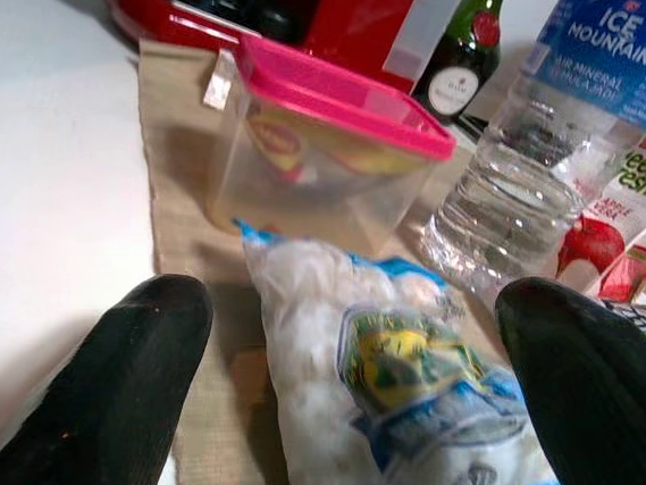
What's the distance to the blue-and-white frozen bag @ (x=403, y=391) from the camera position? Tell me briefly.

Maybe 119 millimeters.

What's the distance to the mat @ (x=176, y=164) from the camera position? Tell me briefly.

Maybe 231 millimeters.

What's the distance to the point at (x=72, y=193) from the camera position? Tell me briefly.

Maybe 187 millimeters.

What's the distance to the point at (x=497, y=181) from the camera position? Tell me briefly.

Maybe 217 millimeters.

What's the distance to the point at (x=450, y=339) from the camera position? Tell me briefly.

Maybe 149 millimeters.

